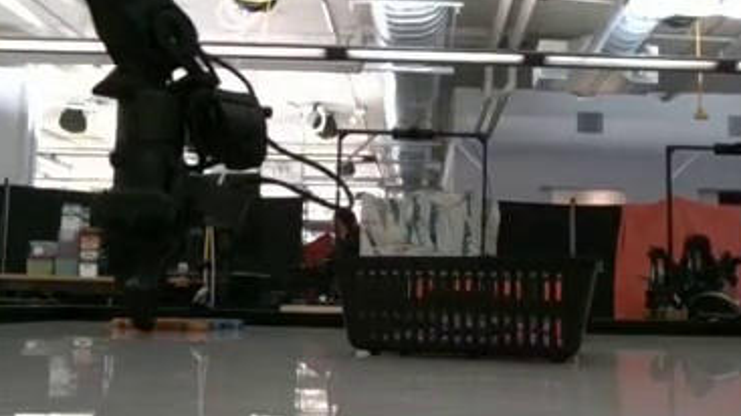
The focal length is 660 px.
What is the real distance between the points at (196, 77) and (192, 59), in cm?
1.6
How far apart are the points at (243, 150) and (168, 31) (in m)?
0.122
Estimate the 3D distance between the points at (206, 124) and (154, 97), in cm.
5.2
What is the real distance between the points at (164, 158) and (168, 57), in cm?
8.8
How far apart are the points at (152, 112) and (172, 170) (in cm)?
5.2
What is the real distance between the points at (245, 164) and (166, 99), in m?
0.098
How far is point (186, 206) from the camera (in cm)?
56.1
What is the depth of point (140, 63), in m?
0.571
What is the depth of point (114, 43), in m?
0.575
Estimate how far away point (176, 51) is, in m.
0.567
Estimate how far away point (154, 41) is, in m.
0.561
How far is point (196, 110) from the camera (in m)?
0.605
